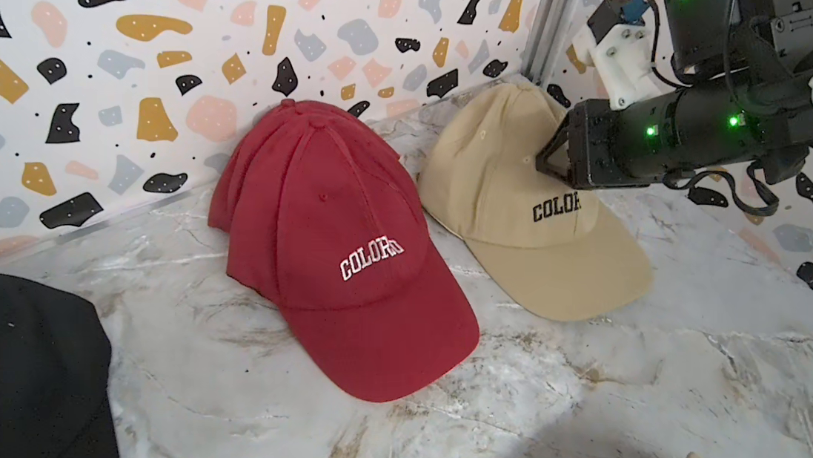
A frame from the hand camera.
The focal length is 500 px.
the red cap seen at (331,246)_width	173 mm
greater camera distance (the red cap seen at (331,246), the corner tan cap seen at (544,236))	the corner tan cap
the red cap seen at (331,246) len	269 mm
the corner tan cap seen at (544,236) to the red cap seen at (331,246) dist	222 mm
